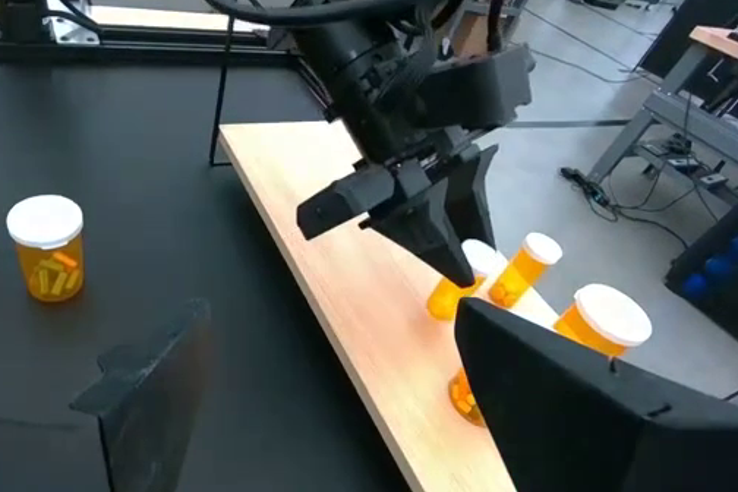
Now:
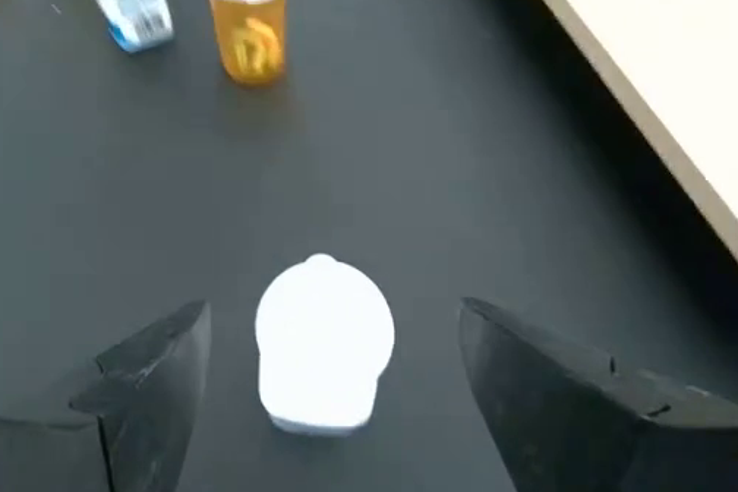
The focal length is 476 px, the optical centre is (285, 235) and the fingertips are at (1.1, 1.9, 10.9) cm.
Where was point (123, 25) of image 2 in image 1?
out of view
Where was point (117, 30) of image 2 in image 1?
out of view
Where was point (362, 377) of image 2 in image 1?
out of view
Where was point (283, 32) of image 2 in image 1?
[81, 258]
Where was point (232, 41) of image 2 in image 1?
[36, 269]
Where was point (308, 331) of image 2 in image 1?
out of view
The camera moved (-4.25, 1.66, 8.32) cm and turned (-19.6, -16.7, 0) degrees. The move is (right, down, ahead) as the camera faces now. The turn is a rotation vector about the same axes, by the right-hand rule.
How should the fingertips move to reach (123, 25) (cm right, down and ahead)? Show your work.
Match in image 1: out of view, so can't triangulate
Depth by eye ≈ 28.2 cm
Right of the camera = (x - centre x) · depth / focal length = (123 - 285) · 28.2 / 476 = -9.6 cm
Down from the camera = (y - centre y) · depth / focal length = (25 - 235) · 28.2 / 476 = -12.4 cm
Offset = (right, down, depth) - fingertips = (-9.6, -12.4, 28.2) - (1.1, 1.9, 10.9) = (-10.7, -14.3, 17.3) cm
Would closing now pinch that exact spot? no
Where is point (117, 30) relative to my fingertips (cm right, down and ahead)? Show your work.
Match in image 1: out of view, so can't triangulate
Depth by eye ≈ 28.6 cm
Right of the camera = (x - centre x) · depth / focal length = (117 - 285) · 28.6 / 476 = -10.1 cm
Down from the camera = (y - centre y) · depth / focal length = (30 - 235) · 28.6 / 476 = -12.3 cm
Offset = (right, down, depth) - fingertips = (-10.1, -12.3, 28.6) - (1.1, 1.9, 10.9) = (-11.2, -14.2, 17.7) cm
Would closing now pinch that exact spot? no
